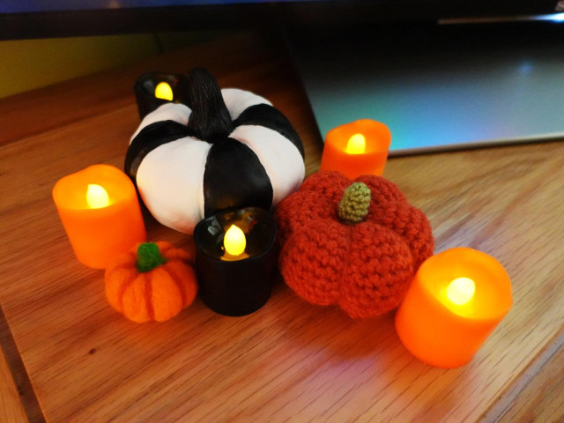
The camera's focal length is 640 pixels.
distance from the black led candle at x=240, y=270 to the crocheted orange pumpkin at x=352, y=242 is roughly 5.0 cm
The distance between the lens and the point at x=315, y=337 is 29.2 cm.
Taking depth into account, the orange led candle at x=453, y=307 and the black and white striped pumpkin at x=213, y=154 are 12.7 cm apart.
